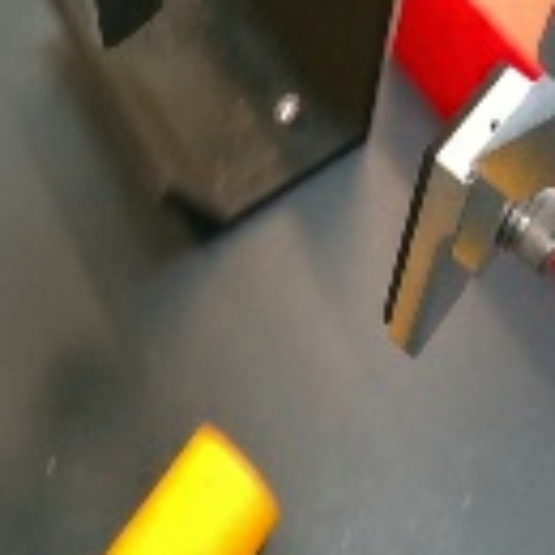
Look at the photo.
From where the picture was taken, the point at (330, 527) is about 23 cm away.
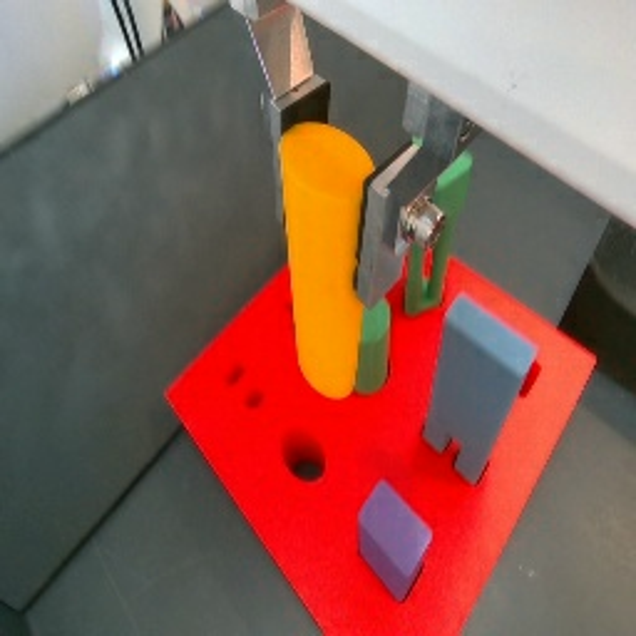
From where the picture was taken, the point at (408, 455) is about 26 cm away.
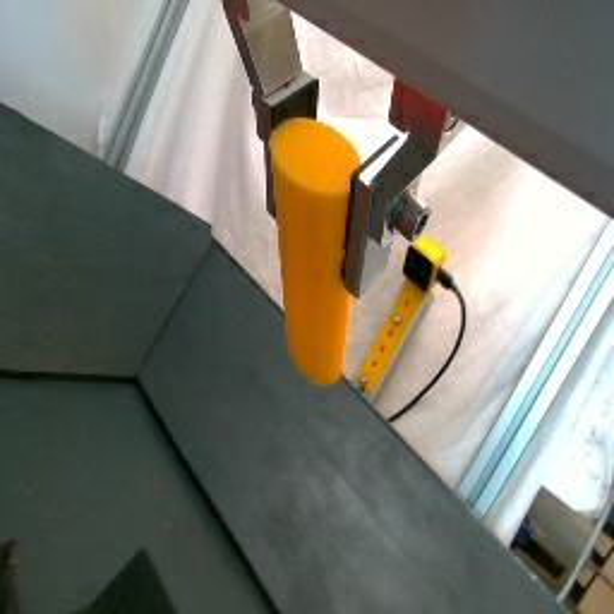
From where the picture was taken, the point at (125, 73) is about 94 cm away.
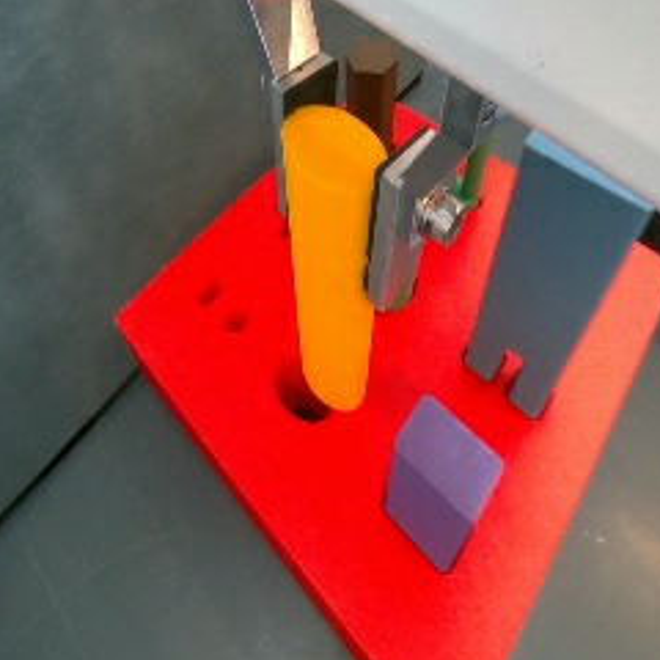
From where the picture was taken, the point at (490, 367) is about 21 cm away.
